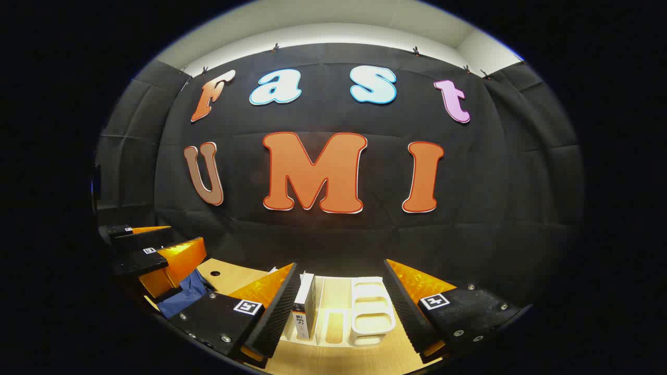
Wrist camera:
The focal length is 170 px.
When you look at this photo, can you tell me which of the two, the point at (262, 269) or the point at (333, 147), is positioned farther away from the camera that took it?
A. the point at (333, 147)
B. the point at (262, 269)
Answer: B
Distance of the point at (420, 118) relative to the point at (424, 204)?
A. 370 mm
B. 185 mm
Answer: A
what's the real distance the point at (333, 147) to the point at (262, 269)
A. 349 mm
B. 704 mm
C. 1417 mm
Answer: B
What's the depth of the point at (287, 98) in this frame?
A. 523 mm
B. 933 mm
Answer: A
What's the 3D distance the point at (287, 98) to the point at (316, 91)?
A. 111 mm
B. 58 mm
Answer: A
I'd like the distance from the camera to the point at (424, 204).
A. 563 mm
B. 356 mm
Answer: A
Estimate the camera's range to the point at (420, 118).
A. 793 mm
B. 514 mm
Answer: B
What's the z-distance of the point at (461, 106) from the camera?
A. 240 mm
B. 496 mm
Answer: B
